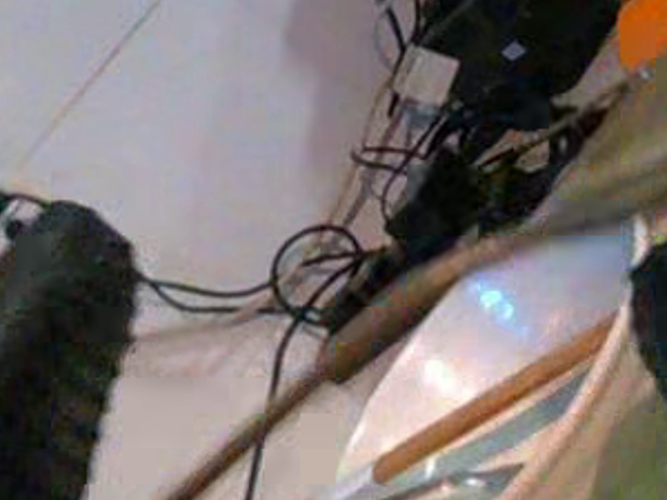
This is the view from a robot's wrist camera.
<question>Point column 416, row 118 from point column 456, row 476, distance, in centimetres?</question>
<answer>57.3</answer>
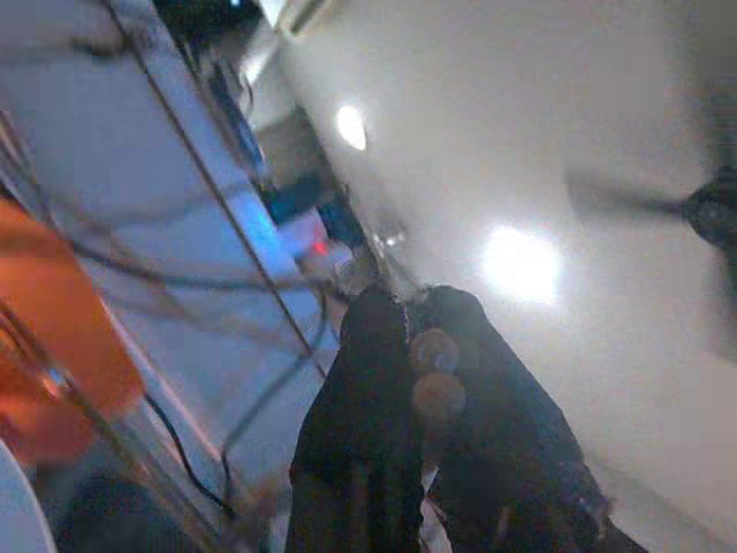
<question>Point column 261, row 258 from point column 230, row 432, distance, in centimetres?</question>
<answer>21.5</answer>
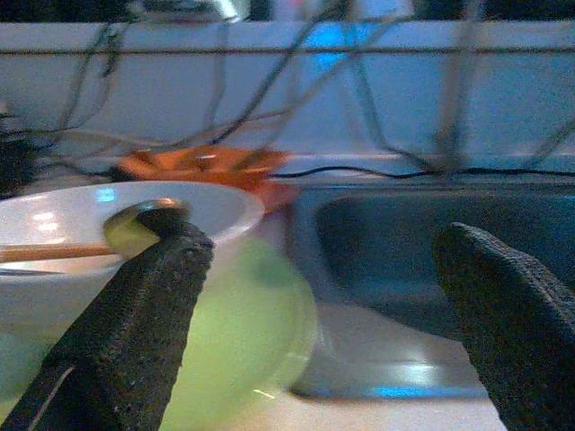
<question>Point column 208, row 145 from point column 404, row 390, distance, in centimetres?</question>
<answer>42.2</answer>
